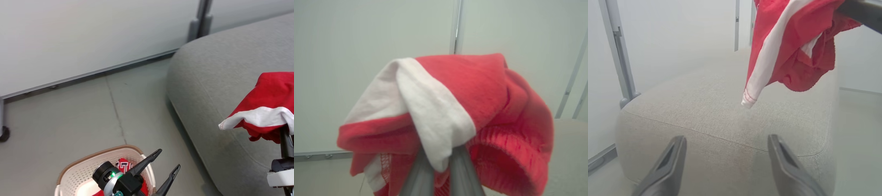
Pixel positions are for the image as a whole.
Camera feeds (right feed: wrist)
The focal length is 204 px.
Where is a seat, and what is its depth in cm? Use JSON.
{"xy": [723, 135], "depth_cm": 39.9}
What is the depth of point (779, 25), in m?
0.182
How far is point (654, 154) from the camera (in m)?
0.463
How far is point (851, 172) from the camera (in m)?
0.738
